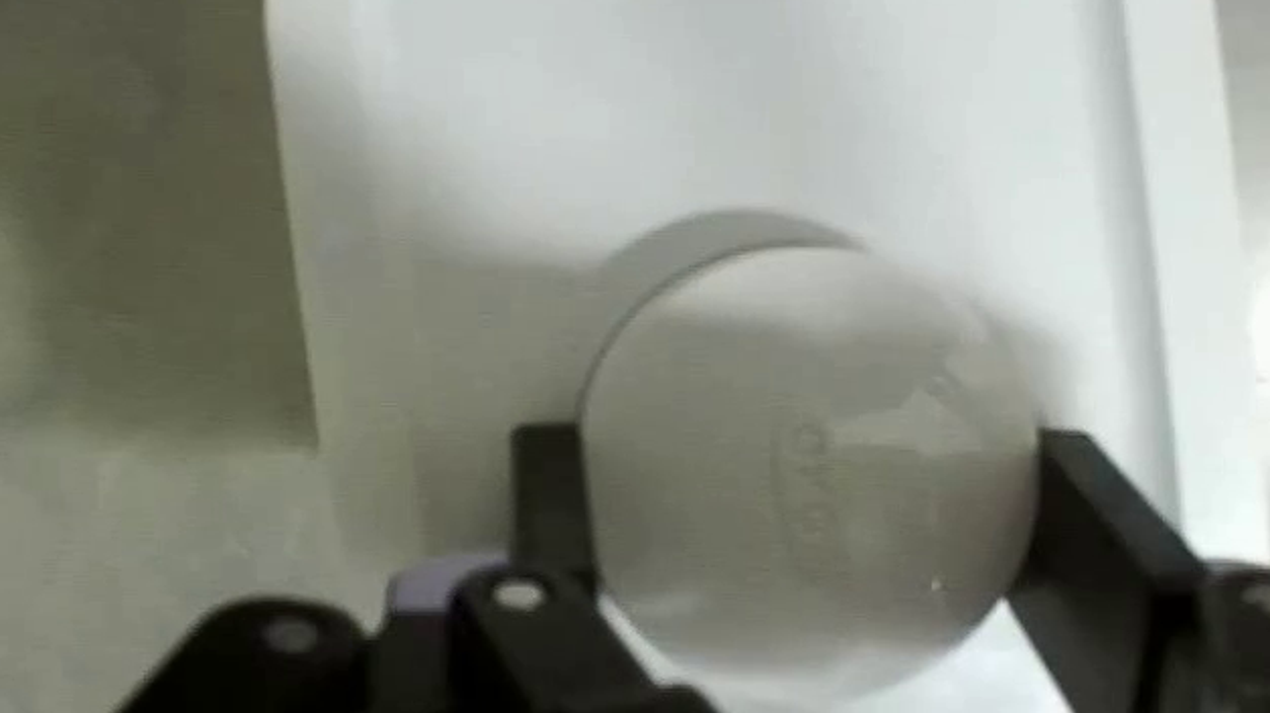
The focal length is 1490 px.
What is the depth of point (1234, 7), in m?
0.33
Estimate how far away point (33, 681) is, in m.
0.39
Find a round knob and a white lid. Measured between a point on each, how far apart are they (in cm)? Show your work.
Round knob: at (809, 377), depth ≈ 17.2 cm
White lid: at (748, 61), depth ≈ 17.6 cm
Difference across the image ≈ 3.8 cm
Depth difference = 17.6 − 17.2 = 0.4 cm
Distance = √(difference across the image² + depth difference²) = √(3.8² + 0.4²) = 3.8 cm
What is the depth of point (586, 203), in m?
0.18
